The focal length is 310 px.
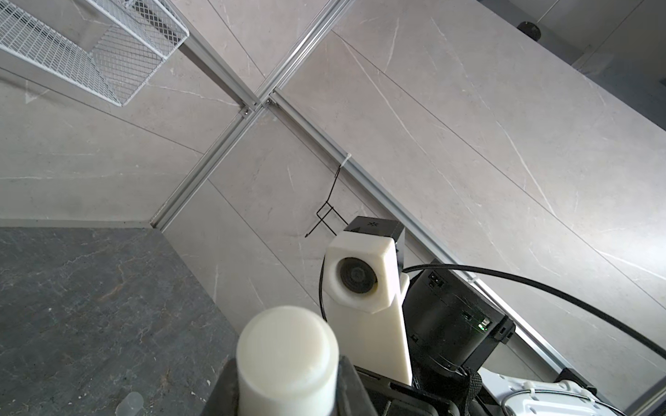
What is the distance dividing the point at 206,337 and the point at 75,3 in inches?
23.11

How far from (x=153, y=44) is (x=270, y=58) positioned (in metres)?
0.438

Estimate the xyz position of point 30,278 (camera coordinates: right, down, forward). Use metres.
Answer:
(-0.455, 0.100, 0.405)

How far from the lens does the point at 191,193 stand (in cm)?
82.8

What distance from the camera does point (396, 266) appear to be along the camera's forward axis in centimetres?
15.9

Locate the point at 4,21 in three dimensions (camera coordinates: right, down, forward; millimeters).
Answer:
(-328, -175, 261)

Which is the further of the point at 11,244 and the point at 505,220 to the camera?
the point at 505,220

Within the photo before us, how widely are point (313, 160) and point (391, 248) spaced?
0.665 metres

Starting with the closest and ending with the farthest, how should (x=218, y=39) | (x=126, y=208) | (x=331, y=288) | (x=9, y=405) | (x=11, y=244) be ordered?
(x=331, y=288), (x=9, y=405), (x=11, y=244), (x=218, y=39), (x=126, y=208)

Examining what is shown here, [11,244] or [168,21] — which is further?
[11,244]

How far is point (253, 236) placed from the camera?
2.669ft

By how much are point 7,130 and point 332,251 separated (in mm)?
525

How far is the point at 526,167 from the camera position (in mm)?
735

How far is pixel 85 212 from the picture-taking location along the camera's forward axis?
590 millimetres

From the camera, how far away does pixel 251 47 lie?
66.9cm

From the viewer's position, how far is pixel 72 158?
48.7 cm

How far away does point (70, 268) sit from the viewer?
0.476 meters

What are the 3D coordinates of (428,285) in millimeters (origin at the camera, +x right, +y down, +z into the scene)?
(67, 52, 240)

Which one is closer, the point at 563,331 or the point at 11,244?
the point at 11,244

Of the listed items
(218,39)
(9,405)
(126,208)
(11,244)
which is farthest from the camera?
(126,208)

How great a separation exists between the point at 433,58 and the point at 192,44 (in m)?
0.556

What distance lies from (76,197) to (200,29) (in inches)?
15.51

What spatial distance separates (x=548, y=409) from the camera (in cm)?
32.9
